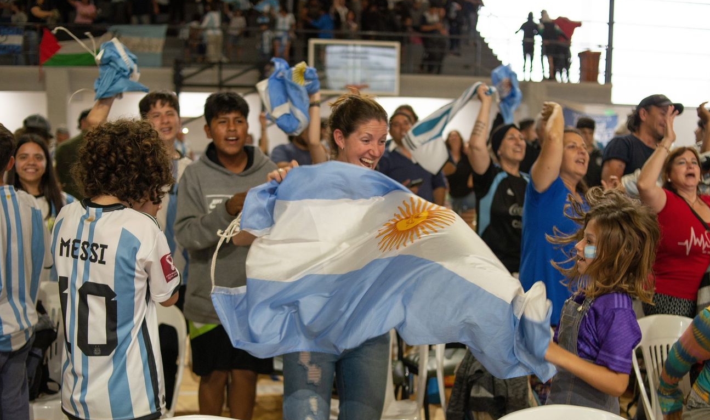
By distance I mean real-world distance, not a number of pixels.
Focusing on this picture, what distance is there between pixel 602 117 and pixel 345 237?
8.88 metres

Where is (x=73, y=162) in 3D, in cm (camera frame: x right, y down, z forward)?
(-148, -25, 363)

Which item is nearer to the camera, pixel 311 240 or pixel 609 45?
pixel 311 240

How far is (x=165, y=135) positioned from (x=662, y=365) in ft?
7.35

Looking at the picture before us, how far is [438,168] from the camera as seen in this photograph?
140 inches

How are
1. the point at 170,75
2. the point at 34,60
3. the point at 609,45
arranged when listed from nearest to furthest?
the point at 34,60 < the point at 170,75 < the point at 609,45

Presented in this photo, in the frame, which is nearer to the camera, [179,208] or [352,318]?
[352,318]

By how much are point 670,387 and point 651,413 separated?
141mm

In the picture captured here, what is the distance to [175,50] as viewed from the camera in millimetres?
11589

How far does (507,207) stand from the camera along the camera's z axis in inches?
134

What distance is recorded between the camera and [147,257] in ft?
6.21

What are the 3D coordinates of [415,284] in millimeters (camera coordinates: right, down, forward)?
(175, 215, 1962)

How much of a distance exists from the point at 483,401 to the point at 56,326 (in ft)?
5.83

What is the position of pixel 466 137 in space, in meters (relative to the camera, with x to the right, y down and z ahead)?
(2.13, -1.38, 13.09)

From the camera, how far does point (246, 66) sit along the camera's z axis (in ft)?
38.4

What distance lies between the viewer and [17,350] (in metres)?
2.38

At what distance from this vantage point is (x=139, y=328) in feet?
6.33

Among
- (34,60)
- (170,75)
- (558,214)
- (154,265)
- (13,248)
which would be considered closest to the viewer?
(154,265)

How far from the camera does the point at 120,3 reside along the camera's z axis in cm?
1142

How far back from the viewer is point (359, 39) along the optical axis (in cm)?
1273

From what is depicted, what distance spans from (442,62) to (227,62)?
3.92 meters

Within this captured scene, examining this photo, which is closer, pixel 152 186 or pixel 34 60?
pixel 152 186

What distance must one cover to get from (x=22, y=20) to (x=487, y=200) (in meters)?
8.26
